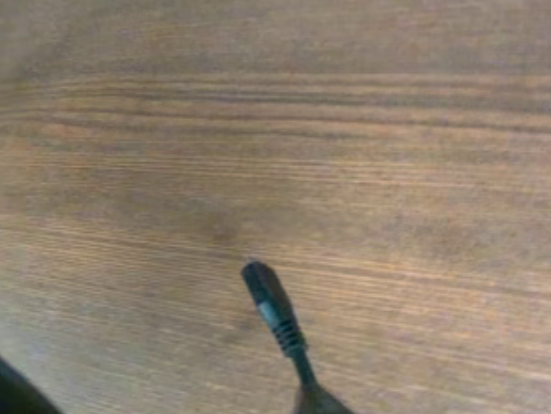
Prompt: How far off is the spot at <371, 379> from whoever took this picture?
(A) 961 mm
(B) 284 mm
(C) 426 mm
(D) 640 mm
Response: (B)

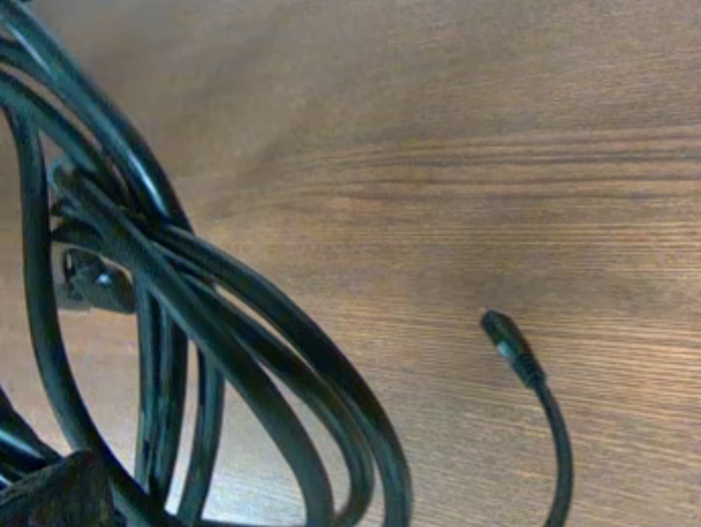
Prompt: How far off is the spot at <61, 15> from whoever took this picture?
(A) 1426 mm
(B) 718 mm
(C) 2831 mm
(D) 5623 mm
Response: (B)

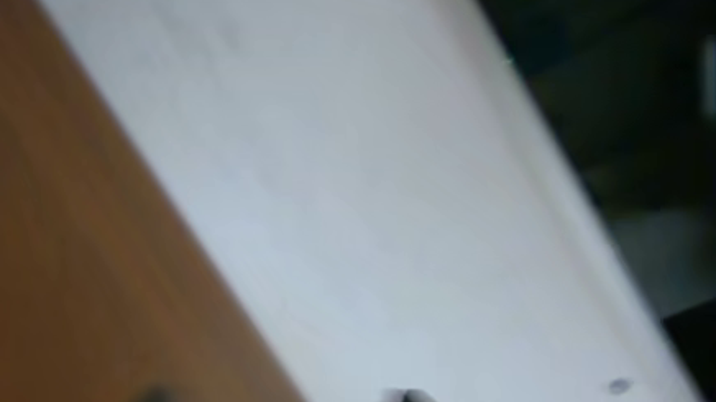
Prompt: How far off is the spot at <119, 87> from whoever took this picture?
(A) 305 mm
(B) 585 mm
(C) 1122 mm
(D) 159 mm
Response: (B)

